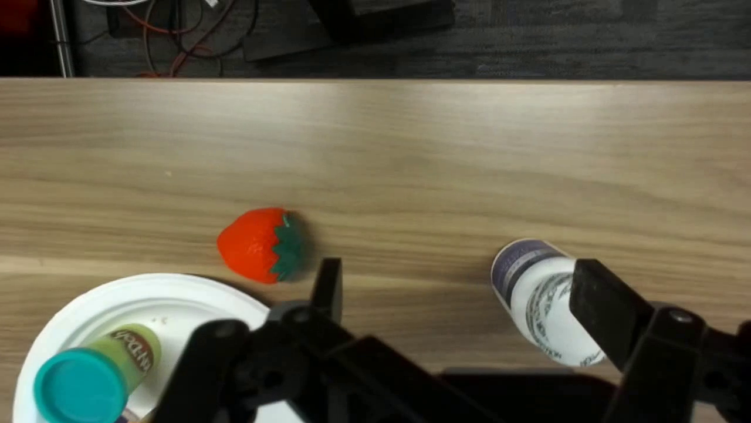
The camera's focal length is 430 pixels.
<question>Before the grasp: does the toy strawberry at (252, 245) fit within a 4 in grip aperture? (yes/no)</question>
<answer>yes</answer>
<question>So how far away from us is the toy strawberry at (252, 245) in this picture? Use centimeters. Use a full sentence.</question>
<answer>Relative to the camera, the toy strawberry at (252, 245) sits at a depth of 24 cm.</answer>
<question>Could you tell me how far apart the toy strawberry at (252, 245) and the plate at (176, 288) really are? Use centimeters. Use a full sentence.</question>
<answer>The estimated distance from the plate at (176, 288) to the toy strawberry at (252, 245) is 7 cm.</answer>
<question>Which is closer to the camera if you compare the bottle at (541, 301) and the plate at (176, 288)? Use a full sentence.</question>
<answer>Measured from the camera, the closer of the bottle at (541, 301) and the plate at (176, 288) is the bottle.</answer>
